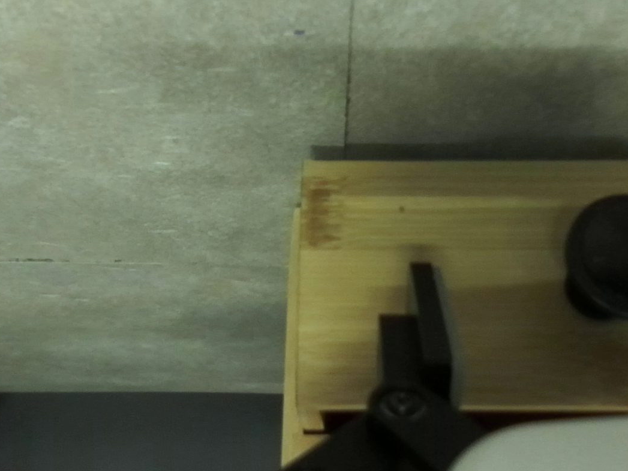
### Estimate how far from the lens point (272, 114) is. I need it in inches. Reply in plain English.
Approximately 7.1 inches.

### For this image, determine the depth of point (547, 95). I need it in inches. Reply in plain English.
Somewhere near 6.7 inches.

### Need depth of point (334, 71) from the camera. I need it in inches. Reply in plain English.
Approximately 6.4 inches.

